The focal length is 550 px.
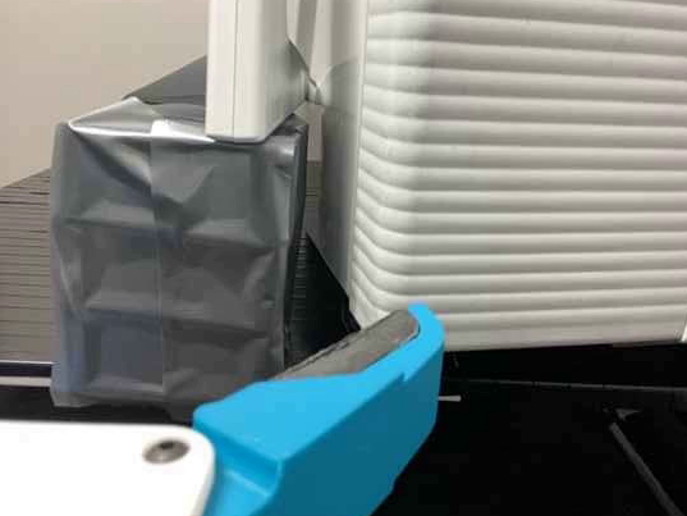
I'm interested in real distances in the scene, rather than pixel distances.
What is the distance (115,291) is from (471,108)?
0.148 metres

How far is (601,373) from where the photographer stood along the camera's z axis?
0.278 m

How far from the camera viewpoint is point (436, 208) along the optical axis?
0.187 m

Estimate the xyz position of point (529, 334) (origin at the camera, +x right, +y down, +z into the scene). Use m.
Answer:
(0.069, 0.028, 0.208)

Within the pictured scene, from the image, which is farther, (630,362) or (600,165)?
(630,362)

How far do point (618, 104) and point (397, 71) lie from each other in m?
0.073

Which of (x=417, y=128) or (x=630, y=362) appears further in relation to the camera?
(x=630, y=362)

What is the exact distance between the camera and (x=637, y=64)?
0.584 ft

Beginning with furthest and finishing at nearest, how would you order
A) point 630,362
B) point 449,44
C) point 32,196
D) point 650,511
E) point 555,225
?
point 32,196 → point 650,511 → point 630,362 → point 555,225 → point 449,44

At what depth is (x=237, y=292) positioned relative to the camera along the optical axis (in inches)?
8.55

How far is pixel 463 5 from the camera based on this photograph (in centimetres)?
16.6

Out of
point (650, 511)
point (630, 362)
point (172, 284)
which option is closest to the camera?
point (172, 284)

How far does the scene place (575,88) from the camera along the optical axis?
0.178 meters

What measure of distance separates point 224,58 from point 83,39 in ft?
2.260

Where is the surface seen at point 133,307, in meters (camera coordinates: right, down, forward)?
(-0.082, 0.020, 0.221)

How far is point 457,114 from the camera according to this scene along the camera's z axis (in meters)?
0.177

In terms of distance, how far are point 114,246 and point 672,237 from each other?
0.205 metres

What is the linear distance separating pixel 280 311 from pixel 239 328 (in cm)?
1.8

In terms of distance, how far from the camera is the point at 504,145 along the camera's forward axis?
182 millimetres

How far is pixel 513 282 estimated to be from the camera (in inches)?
7.83

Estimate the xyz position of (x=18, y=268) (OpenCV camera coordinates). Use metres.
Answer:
(-0.210, 0.007, 0.367)

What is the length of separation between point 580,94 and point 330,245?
0.423ft
